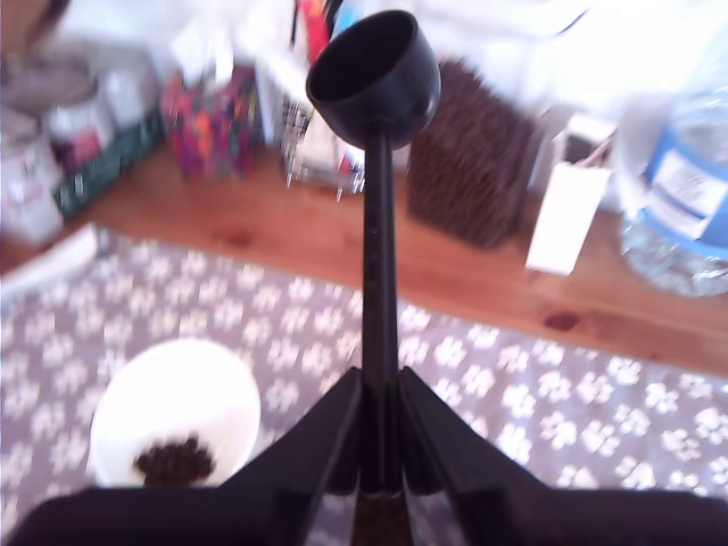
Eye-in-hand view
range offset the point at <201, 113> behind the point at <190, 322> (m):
0.10
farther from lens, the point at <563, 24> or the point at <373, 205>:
point at <563, 24>
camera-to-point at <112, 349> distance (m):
0.55
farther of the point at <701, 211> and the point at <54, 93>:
point at <54, 93>
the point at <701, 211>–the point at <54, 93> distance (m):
0.78
